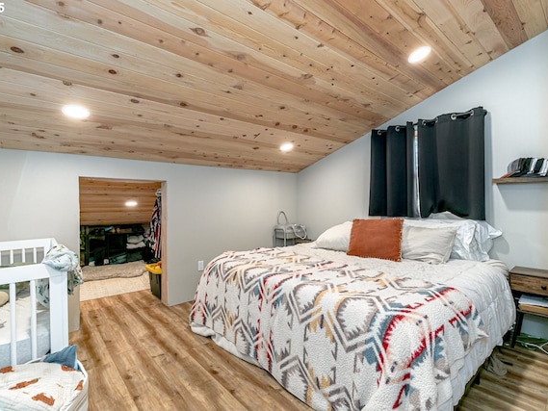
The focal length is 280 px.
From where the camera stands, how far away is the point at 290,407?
1.64m

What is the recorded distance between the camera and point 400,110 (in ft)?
10.5

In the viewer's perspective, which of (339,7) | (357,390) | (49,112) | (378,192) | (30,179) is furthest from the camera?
(378,192)

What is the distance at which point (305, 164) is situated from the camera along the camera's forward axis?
14.2 ft

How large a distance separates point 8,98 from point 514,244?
4.16 metres

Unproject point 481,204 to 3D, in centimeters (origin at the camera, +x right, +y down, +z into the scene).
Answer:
(196, -1, 267)

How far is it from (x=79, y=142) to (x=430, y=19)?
3022mm

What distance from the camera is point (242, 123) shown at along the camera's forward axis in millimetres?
2711

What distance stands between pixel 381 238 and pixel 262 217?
2.01 meters

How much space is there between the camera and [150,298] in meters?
3.52

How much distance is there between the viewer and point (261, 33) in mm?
1756

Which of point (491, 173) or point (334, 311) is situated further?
point (491, 173)

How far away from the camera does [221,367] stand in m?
2.04

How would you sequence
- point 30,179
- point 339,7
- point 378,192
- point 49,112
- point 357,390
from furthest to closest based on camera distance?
point 378,192
point 30,179
point 49,112
point 339,7
point 357,390

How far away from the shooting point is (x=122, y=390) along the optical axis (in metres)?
1.78

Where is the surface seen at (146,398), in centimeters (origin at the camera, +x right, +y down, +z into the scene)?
(-79, 120, 171)

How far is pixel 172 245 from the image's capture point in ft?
10.9

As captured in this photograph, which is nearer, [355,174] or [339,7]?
[339,7]

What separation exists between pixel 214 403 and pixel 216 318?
30.2 inches

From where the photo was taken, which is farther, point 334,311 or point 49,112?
point 49,112

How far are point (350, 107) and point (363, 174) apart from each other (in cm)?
110

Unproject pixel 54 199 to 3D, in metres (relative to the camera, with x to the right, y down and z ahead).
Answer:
(-2.11, -0.06, 2.62)

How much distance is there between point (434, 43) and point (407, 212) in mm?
1709
